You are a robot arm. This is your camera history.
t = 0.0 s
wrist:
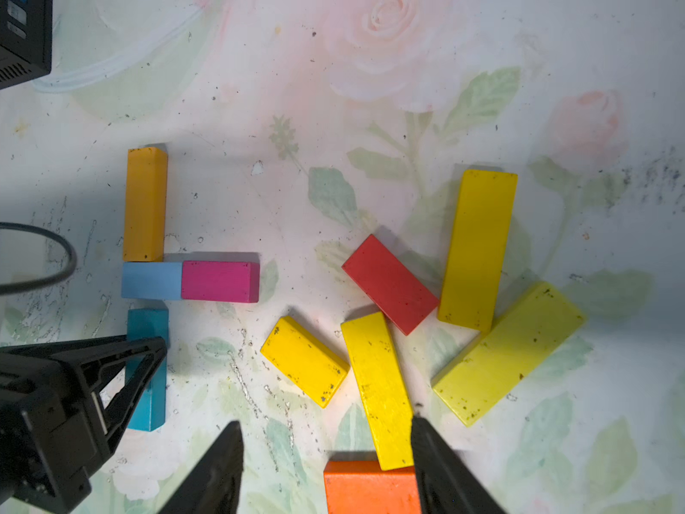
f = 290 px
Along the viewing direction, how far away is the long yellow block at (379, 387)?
Approx. 18.9 cm
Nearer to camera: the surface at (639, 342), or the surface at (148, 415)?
The surface at (639, 342)
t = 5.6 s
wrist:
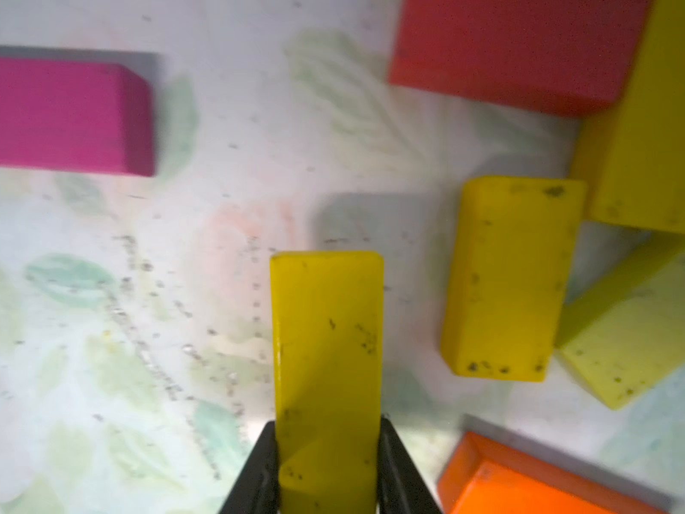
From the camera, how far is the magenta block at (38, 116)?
Approx. 7.8 cm
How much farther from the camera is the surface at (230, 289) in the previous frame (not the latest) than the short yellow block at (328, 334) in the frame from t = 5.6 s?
13.4 cm
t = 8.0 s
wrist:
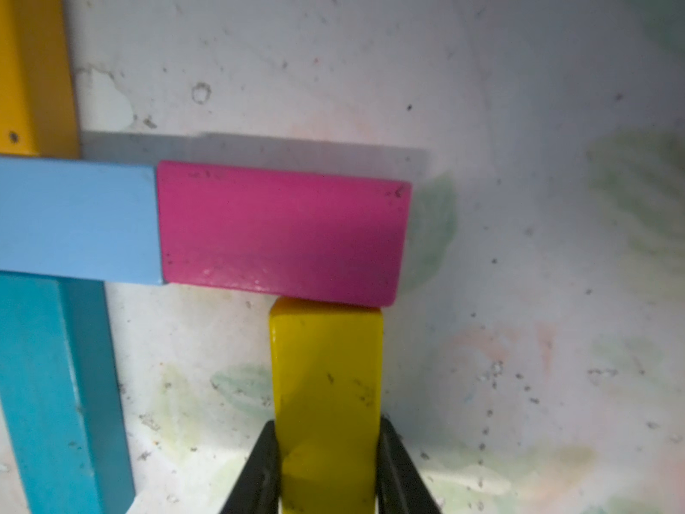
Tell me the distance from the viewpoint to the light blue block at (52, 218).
Approx. 6.7 cm
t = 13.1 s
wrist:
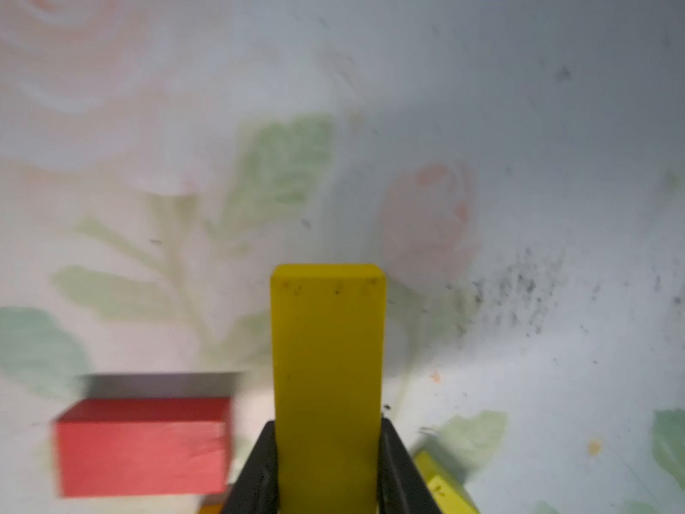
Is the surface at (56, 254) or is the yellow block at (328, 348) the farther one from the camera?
The surface at (56, 254)
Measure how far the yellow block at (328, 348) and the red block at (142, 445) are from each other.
Approx. 8.6 cm
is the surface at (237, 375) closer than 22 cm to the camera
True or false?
True
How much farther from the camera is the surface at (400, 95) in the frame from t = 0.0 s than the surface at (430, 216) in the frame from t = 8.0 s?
13.1 cm
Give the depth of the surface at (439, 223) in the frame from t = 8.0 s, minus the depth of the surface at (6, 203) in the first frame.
-19.9 cm
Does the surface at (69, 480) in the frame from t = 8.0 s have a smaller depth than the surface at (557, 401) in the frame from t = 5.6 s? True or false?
True
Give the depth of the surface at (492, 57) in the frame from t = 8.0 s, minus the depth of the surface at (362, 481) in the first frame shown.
-11.3 cm
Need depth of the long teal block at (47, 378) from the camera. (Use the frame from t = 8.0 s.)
Approx. 7.9 cm
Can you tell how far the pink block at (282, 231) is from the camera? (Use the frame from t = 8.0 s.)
Approx. 6.7 cm
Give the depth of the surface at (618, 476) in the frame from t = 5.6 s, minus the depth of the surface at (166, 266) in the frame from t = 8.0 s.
5.1 cm
